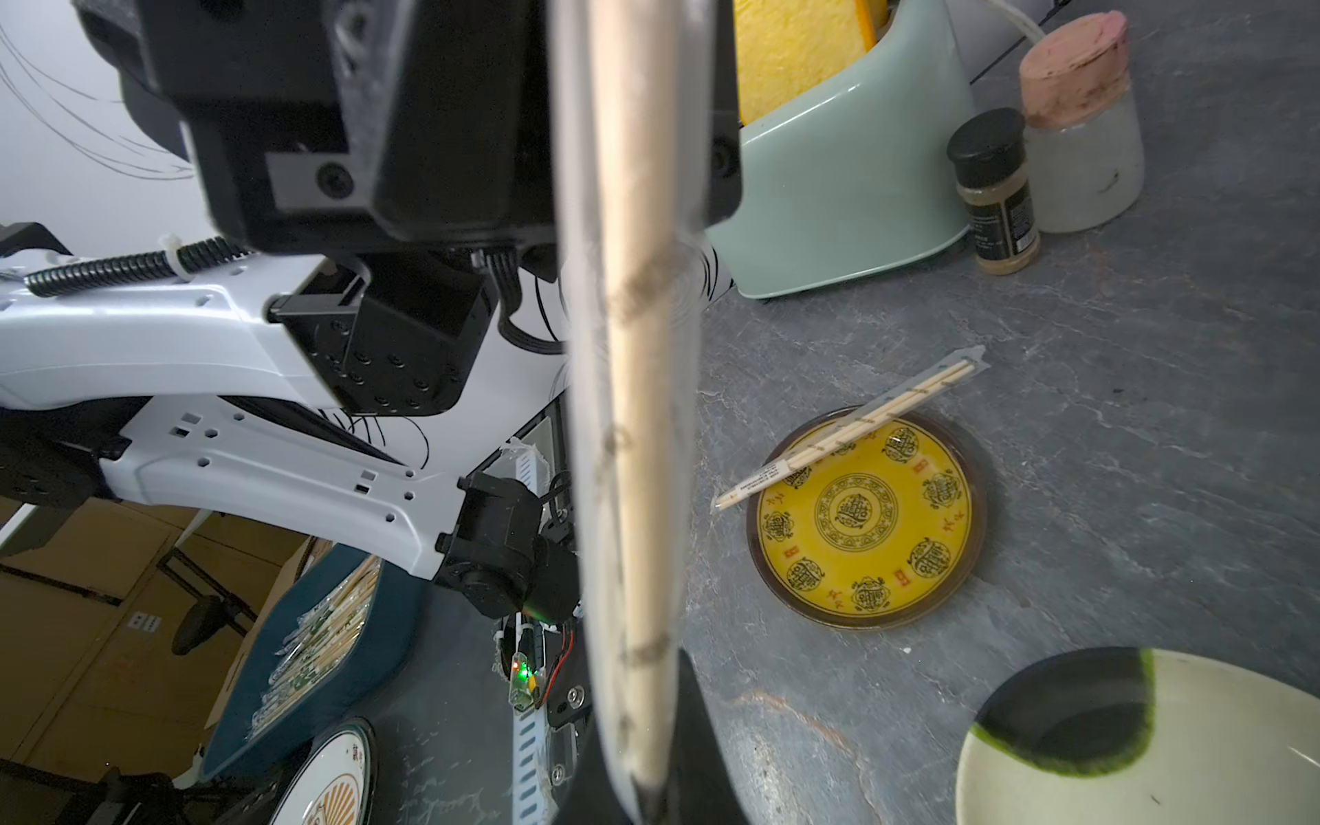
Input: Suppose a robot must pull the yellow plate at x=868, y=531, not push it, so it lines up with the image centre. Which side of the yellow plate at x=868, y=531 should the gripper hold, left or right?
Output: Left
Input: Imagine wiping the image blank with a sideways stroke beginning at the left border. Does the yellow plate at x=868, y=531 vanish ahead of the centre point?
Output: No
